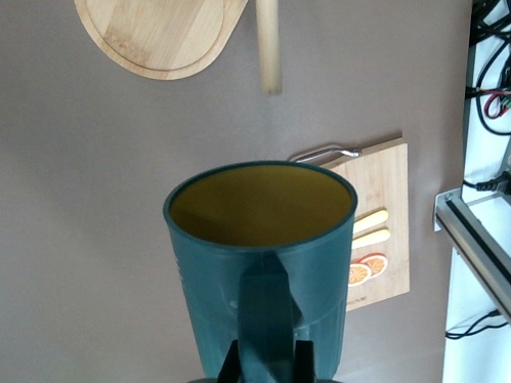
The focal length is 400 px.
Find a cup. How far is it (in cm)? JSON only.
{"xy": [259, 228], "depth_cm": 21.3}
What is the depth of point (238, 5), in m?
0.37
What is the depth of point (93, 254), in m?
0.53
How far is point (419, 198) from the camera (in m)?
0.60
